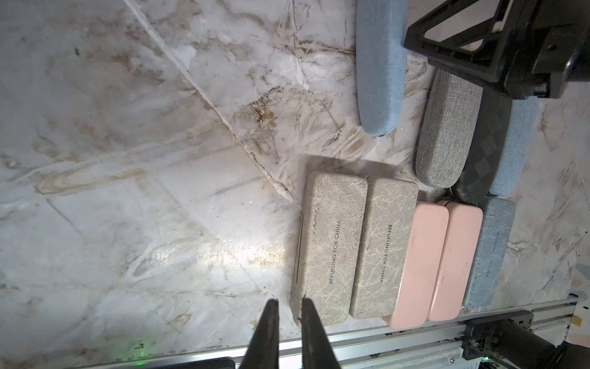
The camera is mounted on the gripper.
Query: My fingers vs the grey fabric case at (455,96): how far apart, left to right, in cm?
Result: 19.5 cm right
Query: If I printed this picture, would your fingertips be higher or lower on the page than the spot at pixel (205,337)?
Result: Higher
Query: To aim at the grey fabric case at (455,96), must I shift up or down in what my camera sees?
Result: Up
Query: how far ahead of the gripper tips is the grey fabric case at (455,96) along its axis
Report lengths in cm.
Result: 20.3 cm
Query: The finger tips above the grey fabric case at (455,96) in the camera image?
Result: No
